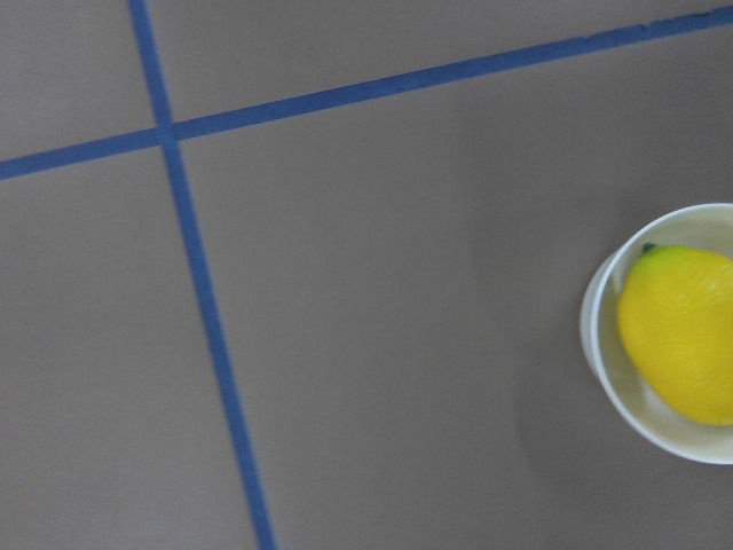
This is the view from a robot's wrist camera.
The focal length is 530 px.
### How far does the camera sit from the spot at (683, 532)?
29.1 cm.

### Give me the range from the camera to the spot at (497, 65).
29.0 cm.

### How far does the spot at (202, 54) lie from the point of view of this shot?
29.4 cm.

### Need depth of the spot at (655, 504) from the camera.
29.1 cm.

### The spot at (339, 449) from the spot at (612, 41), distance?
26.8 cm.

